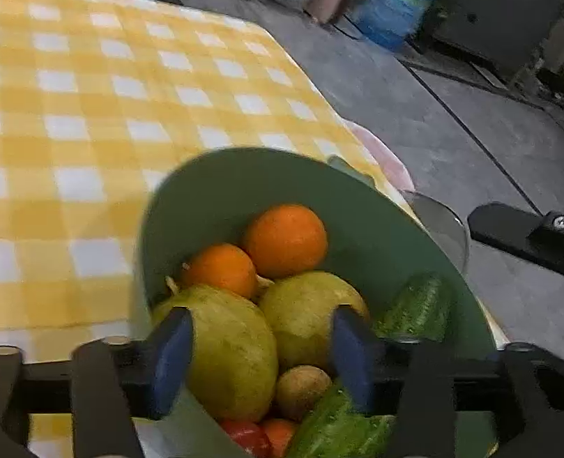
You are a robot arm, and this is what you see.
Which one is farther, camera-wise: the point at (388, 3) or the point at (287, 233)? The point at (388, 3)
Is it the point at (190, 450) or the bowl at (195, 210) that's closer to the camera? The point at (190, 450)
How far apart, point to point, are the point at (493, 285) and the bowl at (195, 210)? 49.3 inches
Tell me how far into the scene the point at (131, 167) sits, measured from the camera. 12.8 inches
